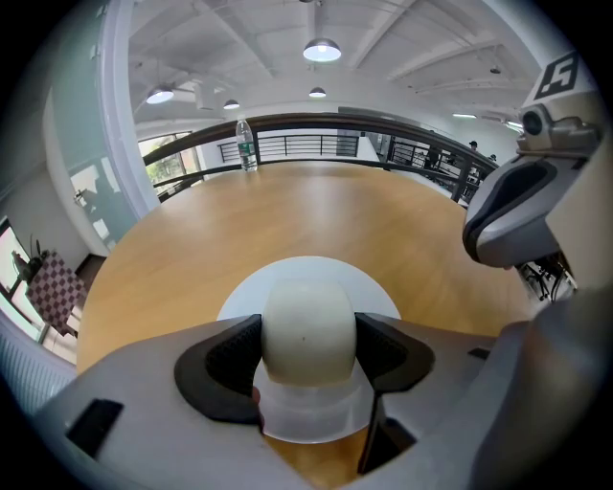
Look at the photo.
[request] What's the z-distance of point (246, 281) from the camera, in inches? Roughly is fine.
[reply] 5 inches.
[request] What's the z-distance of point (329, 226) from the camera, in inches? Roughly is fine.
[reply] 9 inches.
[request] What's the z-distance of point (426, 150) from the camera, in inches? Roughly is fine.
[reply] 148 inches.
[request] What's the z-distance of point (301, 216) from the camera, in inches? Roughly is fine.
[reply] 9 inches.
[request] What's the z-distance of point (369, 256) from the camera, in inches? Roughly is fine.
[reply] 7 inches.
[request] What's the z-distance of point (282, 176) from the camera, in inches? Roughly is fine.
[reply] 17 inches.
